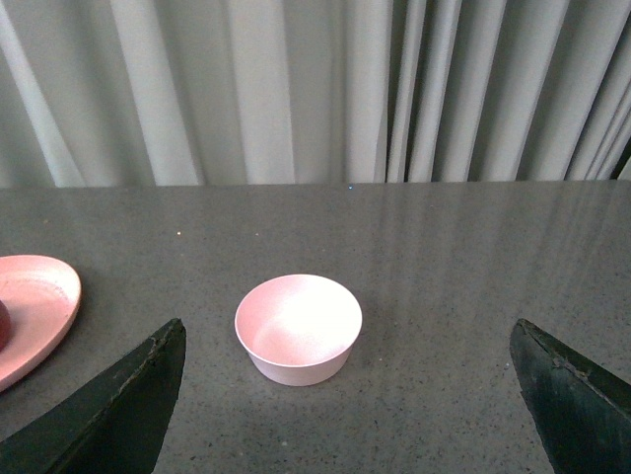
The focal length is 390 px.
In camera coordinates, the bowl @ (298,328) has a depth of four hundred twenty-eight millimetres.
Pixel (420,158) is at a depth of seven hundred millimetres.
The camera is separated from pixel (124,180) by seven hundred sixty-two millimetres.
From the camera's viewpoint, the closer of pixel (143,26) and pixel (143,153) is pixel (143,26).
The estimated depth of pixel (13,174) from the camera is seven hundred thirty-seven millimetres.
The camera depth at pixel (511,27) is five hundred eighty-five millimetres.
